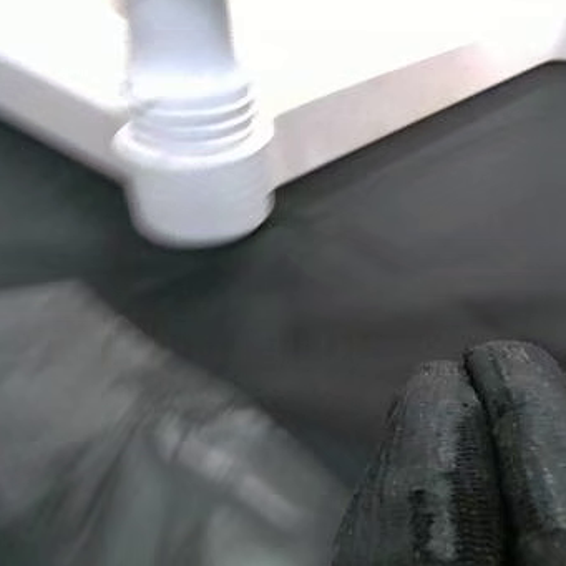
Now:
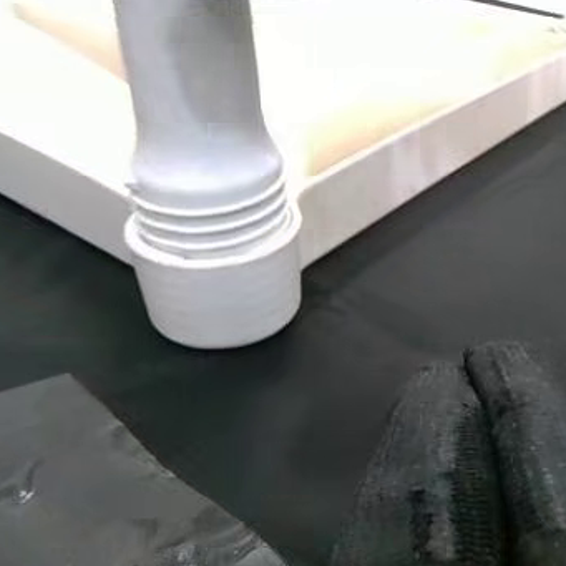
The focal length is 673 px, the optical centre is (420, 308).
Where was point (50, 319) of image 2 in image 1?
[47, 230]
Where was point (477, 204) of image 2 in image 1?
[448, 151]
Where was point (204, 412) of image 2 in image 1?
[186, 308]
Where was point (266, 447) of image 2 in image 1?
[240, 337]
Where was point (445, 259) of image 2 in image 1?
[414, 195]
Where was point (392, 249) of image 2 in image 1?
[366, 185]
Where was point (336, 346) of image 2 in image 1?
[308, 261]
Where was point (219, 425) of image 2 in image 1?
[199, 318]
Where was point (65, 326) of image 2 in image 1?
[61, 236]
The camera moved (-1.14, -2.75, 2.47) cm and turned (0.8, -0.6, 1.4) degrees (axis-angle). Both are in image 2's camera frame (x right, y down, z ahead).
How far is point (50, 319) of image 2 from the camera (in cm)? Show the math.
Match in image 1: (47, 230)
Lens distortion: small
With the camera's turn undone = (47, 230) rotated by (-0.8, 0.6, -1.4) degrees = (55, 249)
Shift in y = 249 - 319 = -70 px
Pixels from centre = 249 - 308 = -59 px
Depth = (focal length × move down - pixels from centre × move ahead) / shift = (673 × (-2.75) - (-59) × 2.47) / (-70) = (-1850.75 - (-145.73)) / (-70) = -1705.02 / (-70) = 24.4 cm
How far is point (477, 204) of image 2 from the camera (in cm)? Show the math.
Match in image 1: (448, 151)
Lens distortion: small
With the camera's turn undone = (448, 151) rotated by (-0.8, 0.6, -1.4) degrees = (451, 160)
Shift in y = 160 - 204 = -44 px
Pixels from centre = 160 - 308 = -148 px
Depth = (focal length × move down - pixels from centre × move ahead) / shift = (673 × (-2.75) - (-148) × 2.47) / (-44) = (-1850.75 - (-365.56)) / (-44) = -1485.19 / (-44) = 33.8 cm
